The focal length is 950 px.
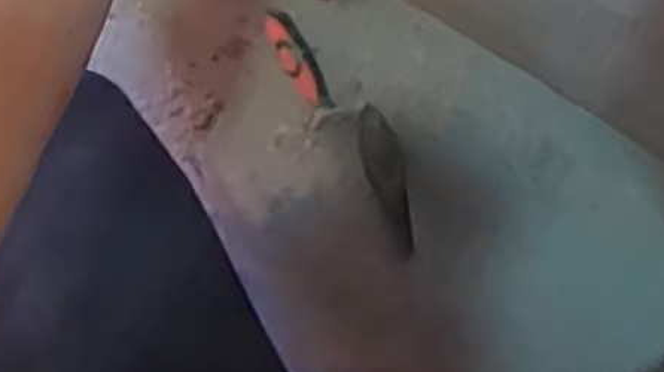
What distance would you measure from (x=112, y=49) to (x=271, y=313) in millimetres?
293

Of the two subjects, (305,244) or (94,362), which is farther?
(305,244)

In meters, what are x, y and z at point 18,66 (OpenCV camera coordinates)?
(-0.101, -0.039, 0.307)

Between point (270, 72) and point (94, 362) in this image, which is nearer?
point (94, 362)

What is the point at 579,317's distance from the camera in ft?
2.957

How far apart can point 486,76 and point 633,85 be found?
0.626ft

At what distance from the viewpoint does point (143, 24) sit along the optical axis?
92.7cm

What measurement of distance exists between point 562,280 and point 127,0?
497 mm

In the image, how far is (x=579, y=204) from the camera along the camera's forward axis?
90.7 centimetres

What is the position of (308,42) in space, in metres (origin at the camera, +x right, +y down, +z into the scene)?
(-0.023, -0.140, 0.923)

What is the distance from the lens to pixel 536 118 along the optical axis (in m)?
0.913

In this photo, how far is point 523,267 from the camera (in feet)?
3.009

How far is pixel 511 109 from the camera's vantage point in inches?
36.05

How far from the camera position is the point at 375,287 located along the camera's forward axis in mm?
896

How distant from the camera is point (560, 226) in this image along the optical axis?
91.2 cm

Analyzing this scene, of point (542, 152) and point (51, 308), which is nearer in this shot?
point (51, 308)

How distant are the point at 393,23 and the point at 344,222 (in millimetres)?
200

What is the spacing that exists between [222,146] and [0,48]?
615mm

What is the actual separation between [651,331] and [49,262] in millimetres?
560

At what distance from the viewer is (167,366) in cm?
58.1

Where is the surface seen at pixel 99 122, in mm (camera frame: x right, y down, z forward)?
(-156, -42, 639)
